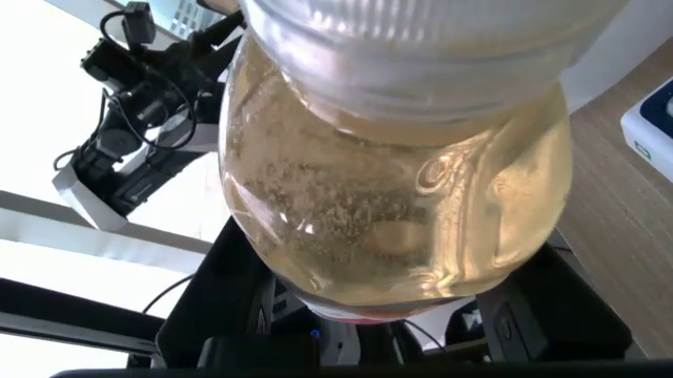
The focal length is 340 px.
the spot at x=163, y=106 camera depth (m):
0.422
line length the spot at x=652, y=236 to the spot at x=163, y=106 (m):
0.512
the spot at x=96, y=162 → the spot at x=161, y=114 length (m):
0.116
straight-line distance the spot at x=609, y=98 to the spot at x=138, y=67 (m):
0.519
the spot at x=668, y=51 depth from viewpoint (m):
0.327
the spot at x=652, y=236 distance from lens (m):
0.278
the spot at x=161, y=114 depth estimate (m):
0.427
